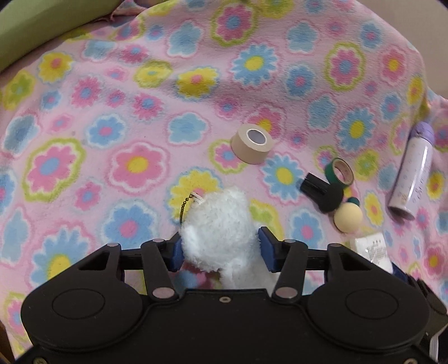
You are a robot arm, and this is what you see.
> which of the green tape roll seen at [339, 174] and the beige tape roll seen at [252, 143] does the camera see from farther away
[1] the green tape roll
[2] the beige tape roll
1
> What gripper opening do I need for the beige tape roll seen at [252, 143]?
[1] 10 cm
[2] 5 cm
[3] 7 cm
2
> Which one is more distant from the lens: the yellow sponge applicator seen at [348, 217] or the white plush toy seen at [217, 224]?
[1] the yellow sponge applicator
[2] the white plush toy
1
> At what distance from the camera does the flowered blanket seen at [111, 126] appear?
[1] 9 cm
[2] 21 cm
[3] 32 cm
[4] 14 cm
2
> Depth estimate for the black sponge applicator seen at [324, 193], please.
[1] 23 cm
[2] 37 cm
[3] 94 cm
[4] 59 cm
1
